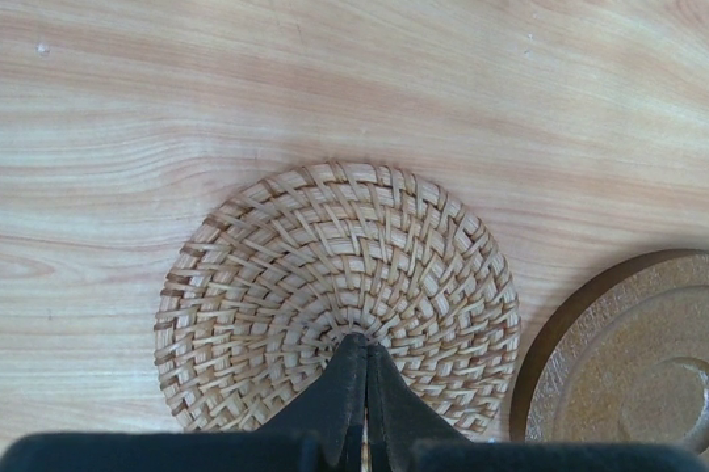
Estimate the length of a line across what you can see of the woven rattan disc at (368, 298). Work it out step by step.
Real size ≈ 10.3 cm
Opposite edges: (162, 294), (517, 301)
Size in the image = √((517 − 162)² + (301 − 294)²) = 355 px
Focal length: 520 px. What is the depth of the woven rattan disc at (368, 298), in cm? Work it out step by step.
Distance from the camera = focal length × real size / size in the image = 520 × 10.3 / 355 = 15.1 cm
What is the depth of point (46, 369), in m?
0.145
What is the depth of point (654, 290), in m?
0.155
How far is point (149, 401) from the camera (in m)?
0.151
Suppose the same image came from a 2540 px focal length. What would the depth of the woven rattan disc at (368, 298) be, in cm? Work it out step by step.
Distance from the camera = focal length × real size / size in the image = 2540 × 10.3 / 355 = 73.7 cm
